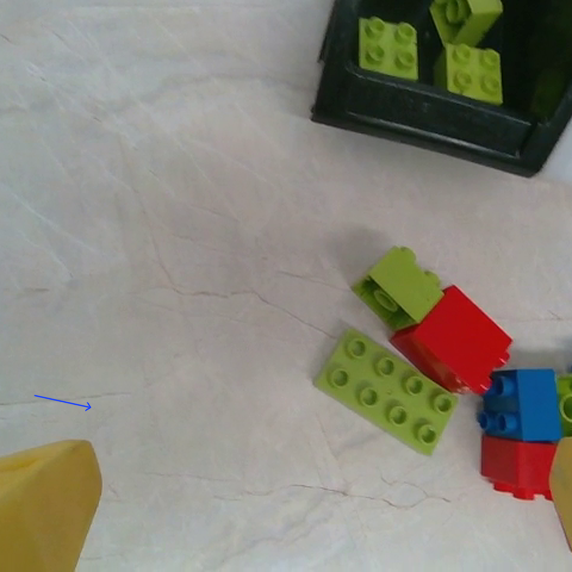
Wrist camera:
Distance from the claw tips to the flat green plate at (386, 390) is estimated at 12.9 centimetres.
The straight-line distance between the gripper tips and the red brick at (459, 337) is 13.0 centimetres.
